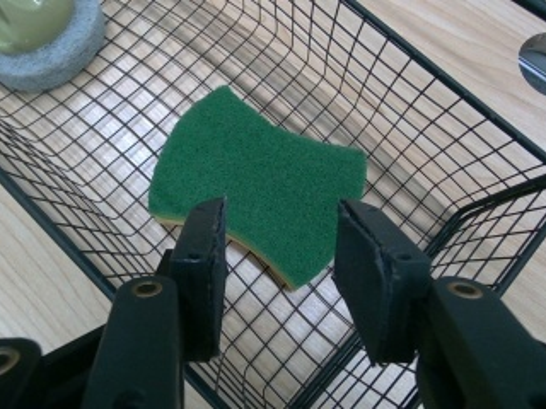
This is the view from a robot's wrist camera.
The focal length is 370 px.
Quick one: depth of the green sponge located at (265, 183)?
179 mm
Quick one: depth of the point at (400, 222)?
209 mm
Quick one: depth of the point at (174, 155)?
179 mm
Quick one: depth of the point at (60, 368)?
59 mm
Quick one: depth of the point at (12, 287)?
184 mm
